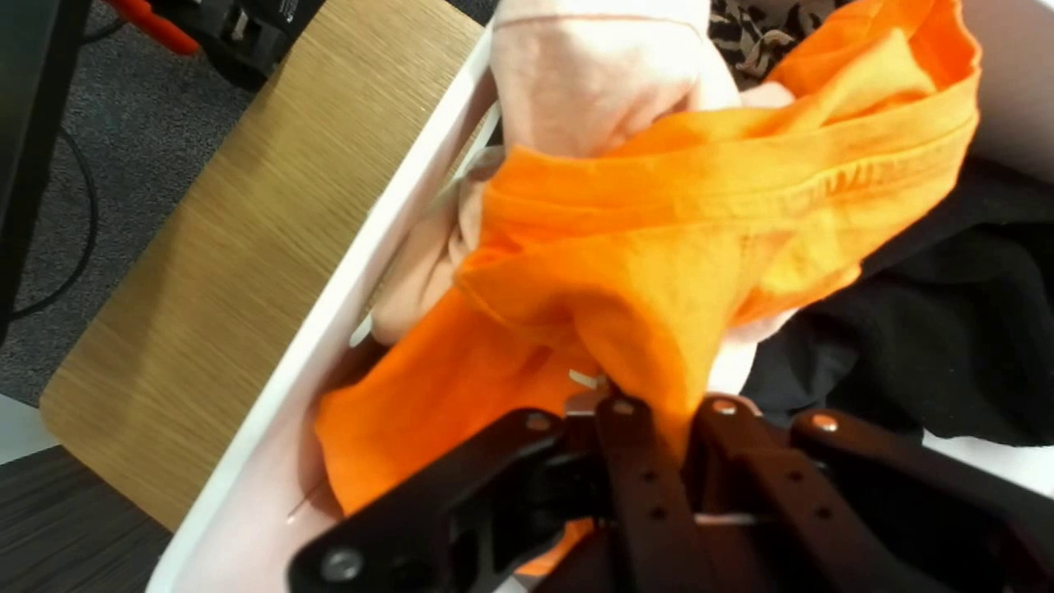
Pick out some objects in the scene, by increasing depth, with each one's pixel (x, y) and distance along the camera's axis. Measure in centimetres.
light pink garment: [574, 78], 13.8 cm
white plastic bin: [268, 494], 19.3 cm
black garment: [947, 329], 25.7 cm

